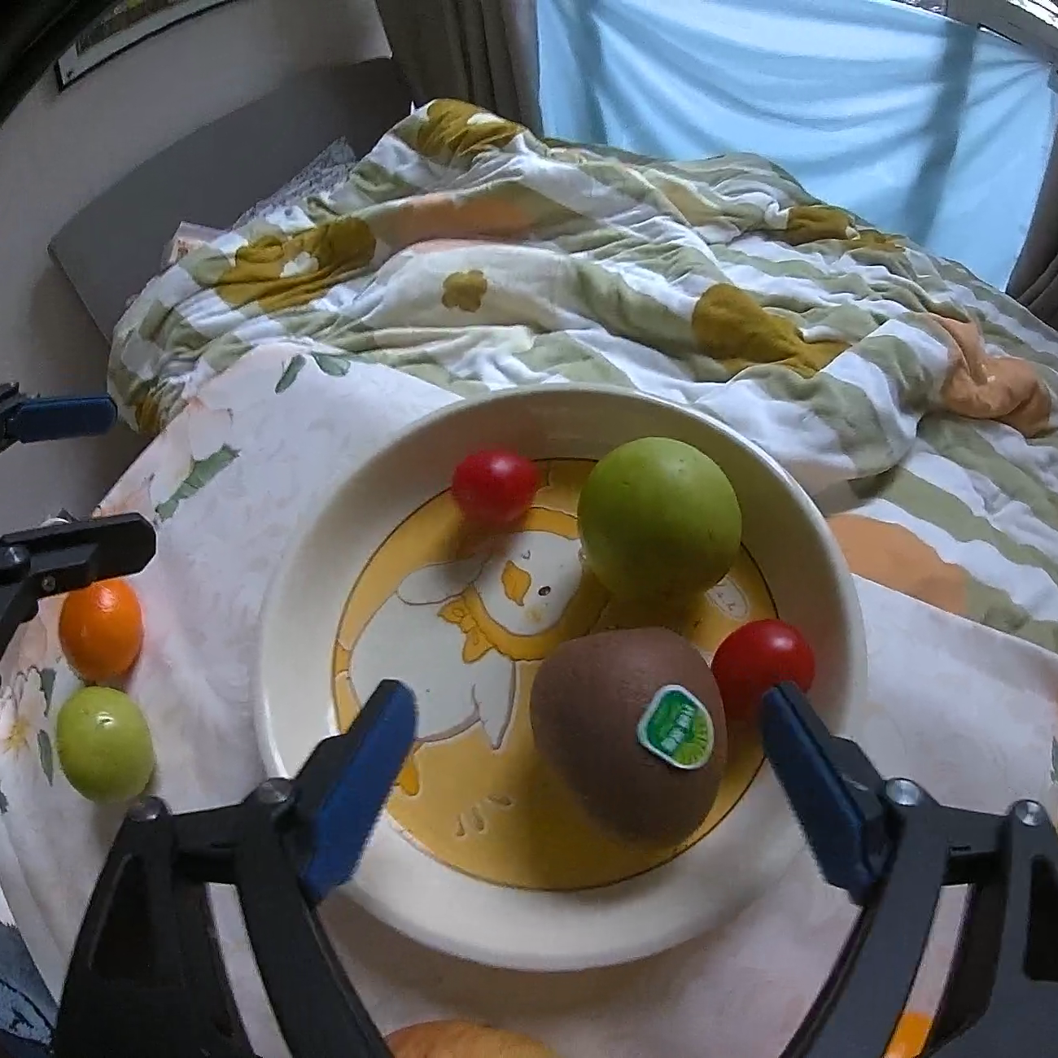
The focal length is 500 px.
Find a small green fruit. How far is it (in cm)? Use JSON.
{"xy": [657, 504], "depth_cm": 14.2}
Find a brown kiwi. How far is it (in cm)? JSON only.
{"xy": [593, 688], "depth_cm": 12.0}
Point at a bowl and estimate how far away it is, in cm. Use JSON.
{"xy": [481, 861], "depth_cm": 13.4}
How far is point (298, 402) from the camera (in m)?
0.257
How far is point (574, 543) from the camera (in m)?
0.190
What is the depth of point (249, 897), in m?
0.043
